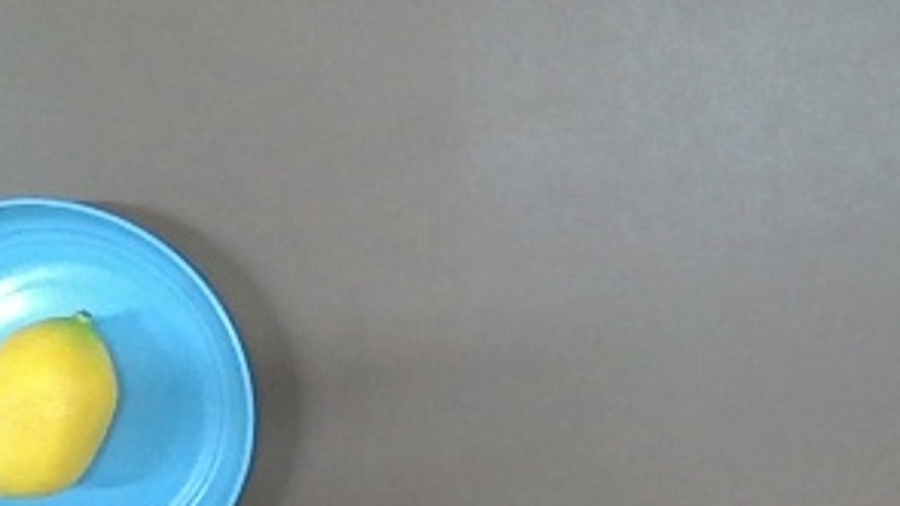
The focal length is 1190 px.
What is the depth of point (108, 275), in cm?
57.4
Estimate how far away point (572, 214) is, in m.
0.579
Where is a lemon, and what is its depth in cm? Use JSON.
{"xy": [41, 406], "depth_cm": 52.7}
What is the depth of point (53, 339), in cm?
53.8
